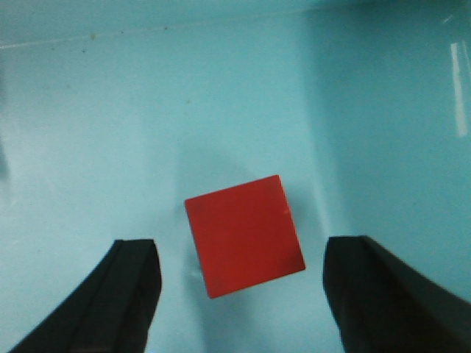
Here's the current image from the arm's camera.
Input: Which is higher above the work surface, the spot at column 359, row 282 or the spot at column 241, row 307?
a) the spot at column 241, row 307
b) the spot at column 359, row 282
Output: b
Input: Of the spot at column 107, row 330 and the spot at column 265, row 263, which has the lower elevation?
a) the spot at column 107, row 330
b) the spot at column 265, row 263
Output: b
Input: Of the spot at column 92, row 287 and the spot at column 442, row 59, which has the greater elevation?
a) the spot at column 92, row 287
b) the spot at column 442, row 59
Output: a
